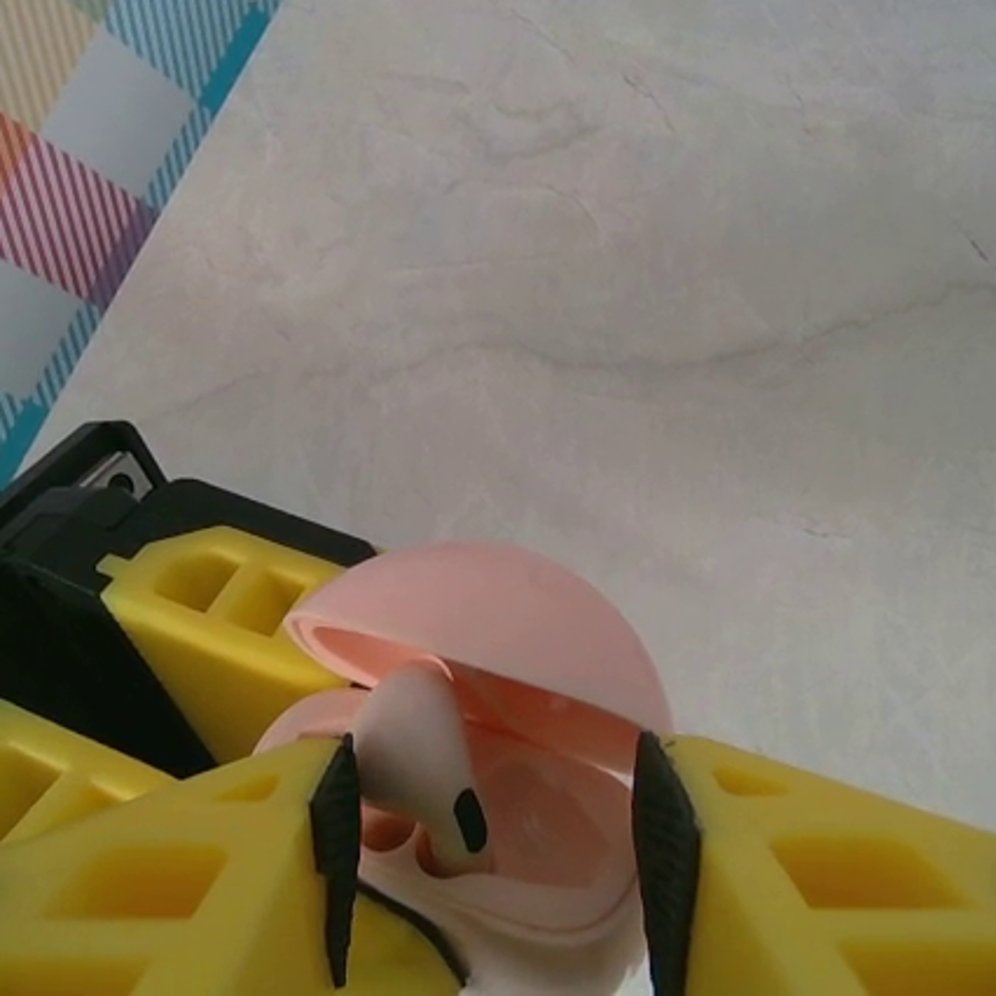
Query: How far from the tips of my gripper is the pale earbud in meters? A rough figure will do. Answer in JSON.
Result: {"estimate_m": 0.01}
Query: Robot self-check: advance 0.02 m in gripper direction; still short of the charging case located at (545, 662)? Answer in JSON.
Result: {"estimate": false}
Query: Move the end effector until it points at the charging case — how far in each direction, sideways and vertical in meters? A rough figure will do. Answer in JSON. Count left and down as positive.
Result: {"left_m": -0.01, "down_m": -0.01}
